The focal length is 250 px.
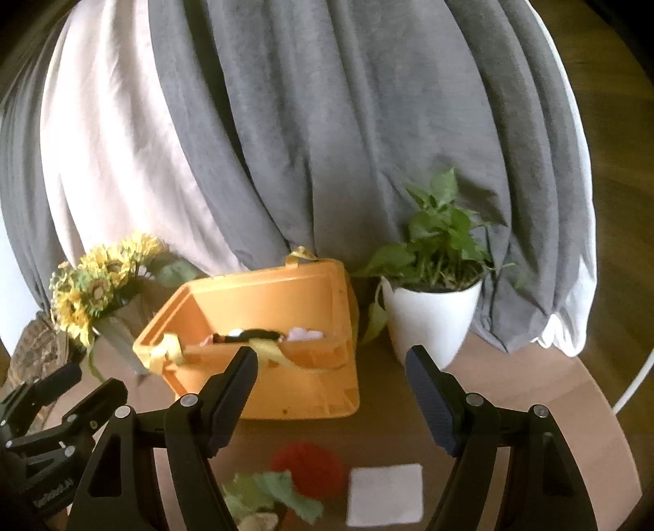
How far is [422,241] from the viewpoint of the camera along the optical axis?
0.280 meters

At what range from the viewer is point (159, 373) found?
25.5 centimetres

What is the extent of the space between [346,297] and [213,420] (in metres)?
0.241

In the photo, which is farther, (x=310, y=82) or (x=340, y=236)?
(x=340, y=236)

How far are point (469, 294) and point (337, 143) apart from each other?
250 millimetres

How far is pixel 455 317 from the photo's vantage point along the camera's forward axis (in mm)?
274

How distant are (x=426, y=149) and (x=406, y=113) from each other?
0.063m

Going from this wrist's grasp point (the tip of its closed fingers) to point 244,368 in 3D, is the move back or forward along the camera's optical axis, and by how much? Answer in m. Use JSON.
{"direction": "back", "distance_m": 0.032}

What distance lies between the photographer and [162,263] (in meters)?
0.411

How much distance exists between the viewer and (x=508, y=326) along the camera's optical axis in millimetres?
332

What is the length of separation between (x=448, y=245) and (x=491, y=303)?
0.769 ft

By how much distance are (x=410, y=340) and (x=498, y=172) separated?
26.1 centimetres

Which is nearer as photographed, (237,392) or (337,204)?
(237,392)

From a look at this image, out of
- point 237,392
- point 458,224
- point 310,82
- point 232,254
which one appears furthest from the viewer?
point 232,254

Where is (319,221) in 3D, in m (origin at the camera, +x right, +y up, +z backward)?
(-0.017, 0.091, -0.376)

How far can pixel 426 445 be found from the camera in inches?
9.46

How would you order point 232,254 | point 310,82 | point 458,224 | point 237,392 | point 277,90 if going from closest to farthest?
point 237,392 < point 458,224 < point 310,82 < point 277,90 < point 232,254

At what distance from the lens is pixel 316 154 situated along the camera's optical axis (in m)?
0.305

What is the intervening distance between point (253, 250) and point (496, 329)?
44.9cm

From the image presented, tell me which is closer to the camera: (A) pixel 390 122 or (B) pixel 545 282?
(B) pixel 545 282

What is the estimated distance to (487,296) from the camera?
1.300 ft

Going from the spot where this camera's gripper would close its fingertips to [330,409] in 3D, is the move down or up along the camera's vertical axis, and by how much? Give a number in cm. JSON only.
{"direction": "down", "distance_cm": 12.9}

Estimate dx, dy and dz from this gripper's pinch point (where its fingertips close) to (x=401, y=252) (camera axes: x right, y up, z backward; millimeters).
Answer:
(73, 66, -129)

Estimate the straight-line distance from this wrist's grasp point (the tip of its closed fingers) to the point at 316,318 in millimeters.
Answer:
295

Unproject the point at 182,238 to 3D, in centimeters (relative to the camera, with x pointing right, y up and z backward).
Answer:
(-28.3, 8.0, -41.4)

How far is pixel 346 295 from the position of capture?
301mm

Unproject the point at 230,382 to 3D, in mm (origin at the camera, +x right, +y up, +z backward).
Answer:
(-38, -38, -84)
